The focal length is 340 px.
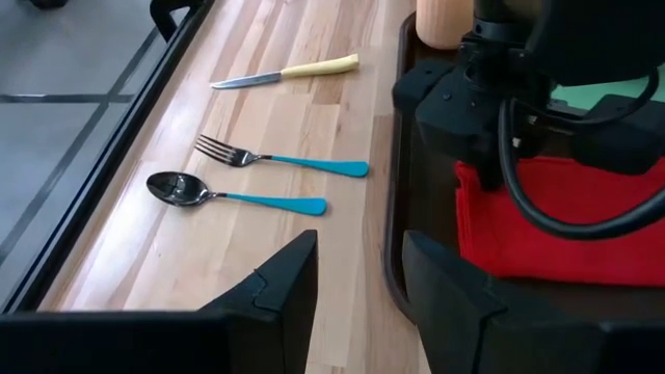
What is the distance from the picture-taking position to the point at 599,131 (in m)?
0.200

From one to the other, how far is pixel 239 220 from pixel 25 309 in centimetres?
22.1

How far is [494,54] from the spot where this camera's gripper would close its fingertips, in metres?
0.174

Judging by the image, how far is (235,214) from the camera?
0.357 m

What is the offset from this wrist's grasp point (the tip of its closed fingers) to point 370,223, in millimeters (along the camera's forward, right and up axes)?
(218, 24, -13)

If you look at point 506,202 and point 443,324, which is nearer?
point 443,324

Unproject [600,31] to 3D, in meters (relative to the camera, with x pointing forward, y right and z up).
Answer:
(0.132, 0.105, 0.063)

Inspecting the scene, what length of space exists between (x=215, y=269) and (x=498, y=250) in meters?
0.258

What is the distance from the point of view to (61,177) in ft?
5.310

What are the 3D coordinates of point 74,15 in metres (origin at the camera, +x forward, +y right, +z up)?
(2.585, -2.023, 1.362)

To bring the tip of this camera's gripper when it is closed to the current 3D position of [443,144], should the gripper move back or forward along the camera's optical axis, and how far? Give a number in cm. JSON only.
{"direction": "forward", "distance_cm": 11.2}

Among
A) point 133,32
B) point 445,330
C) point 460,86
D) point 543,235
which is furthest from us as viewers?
point 133,32

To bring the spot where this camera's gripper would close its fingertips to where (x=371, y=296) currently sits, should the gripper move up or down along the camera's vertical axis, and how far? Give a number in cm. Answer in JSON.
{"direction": "down", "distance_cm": 7.2}

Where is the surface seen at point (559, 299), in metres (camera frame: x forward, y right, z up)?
(0.263, 0.177, -0.086)

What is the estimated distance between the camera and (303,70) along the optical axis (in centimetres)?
46.0

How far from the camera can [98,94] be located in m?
1.955

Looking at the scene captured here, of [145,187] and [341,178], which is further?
[145,187]

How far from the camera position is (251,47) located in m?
0.523

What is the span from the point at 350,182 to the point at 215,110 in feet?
0.737

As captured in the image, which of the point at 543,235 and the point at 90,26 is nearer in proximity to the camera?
the point at 543,235

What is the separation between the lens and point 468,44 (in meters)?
0.225

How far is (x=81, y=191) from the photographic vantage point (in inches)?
15.39

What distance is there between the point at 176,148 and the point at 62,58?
258.2 centimetres

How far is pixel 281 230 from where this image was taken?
33.8cm

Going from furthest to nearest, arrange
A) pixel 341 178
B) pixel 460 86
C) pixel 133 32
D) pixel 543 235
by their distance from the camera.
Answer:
pixel 133 32 > pixel 341 178 > pixel 543 235 > pixel 460 86

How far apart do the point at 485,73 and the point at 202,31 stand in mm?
516

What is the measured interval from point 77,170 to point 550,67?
200.4cm
